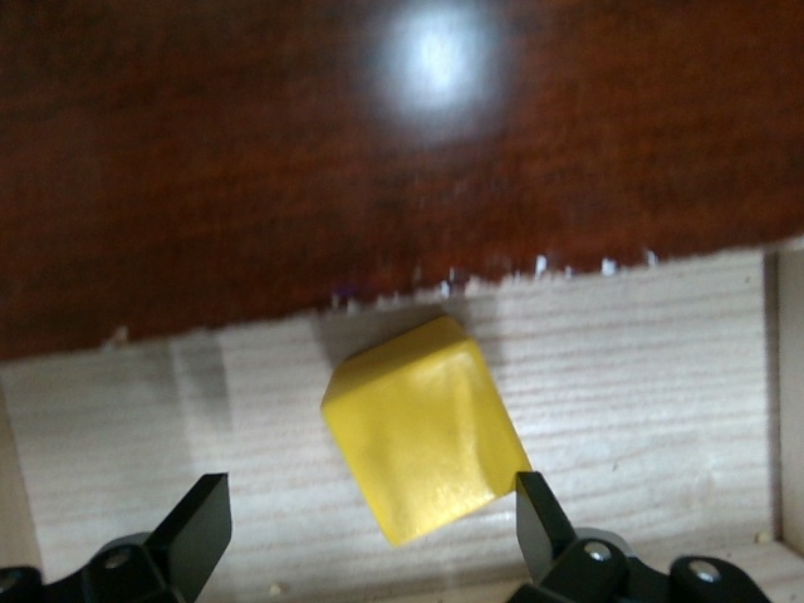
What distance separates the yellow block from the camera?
Somewhere near 5.6 in.
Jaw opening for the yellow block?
I'd put it at 1.9 in.
